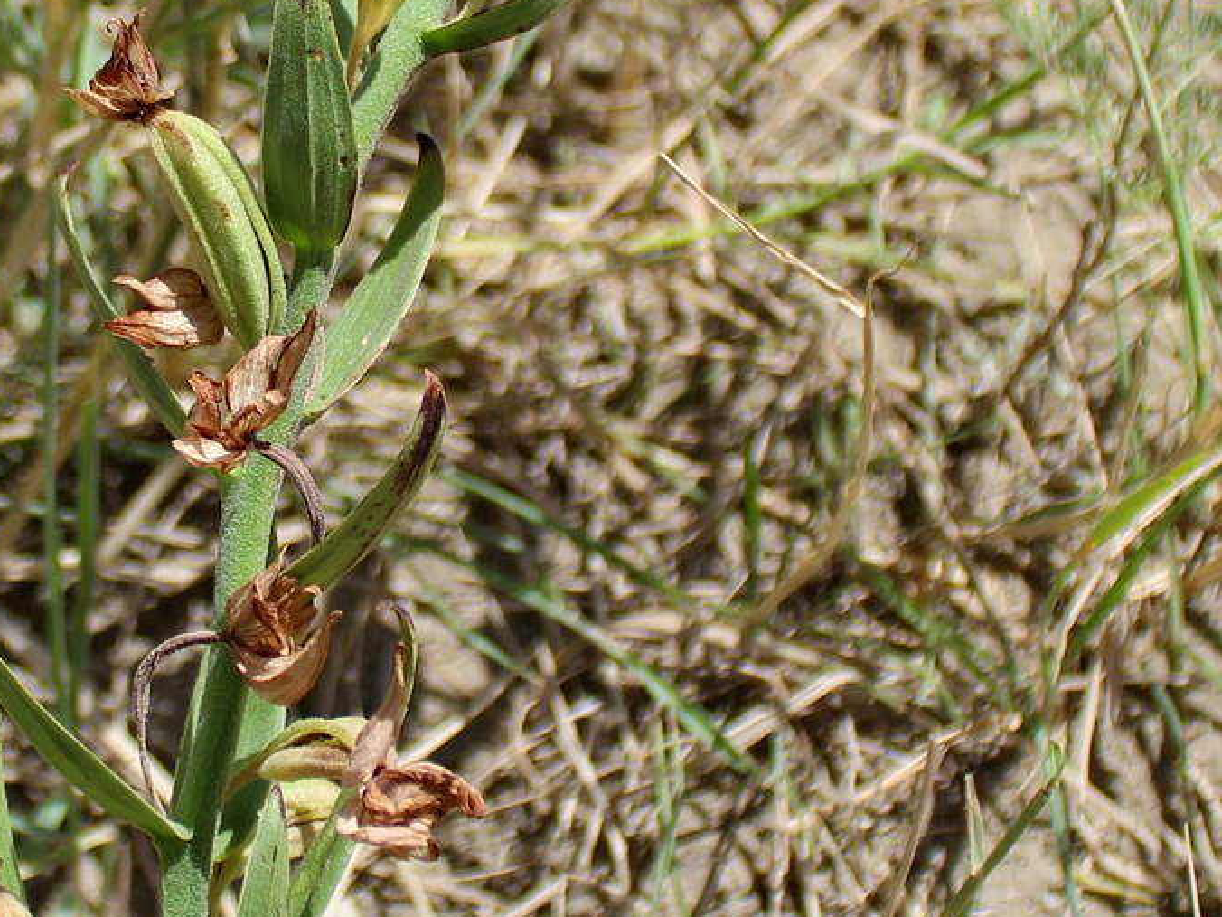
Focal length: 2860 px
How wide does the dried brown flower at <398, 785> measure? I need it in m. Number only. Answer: 0.010
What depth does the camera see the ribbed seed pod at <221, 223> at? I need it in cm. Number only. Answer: 25.3
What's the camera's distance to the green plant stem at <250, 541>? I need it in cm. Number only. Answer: 25.4
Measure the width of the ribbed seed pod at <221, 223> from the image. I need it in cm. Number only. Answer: 0.7
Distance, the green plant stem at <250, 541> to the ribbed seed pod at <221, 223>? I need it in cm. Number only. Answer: 2.8
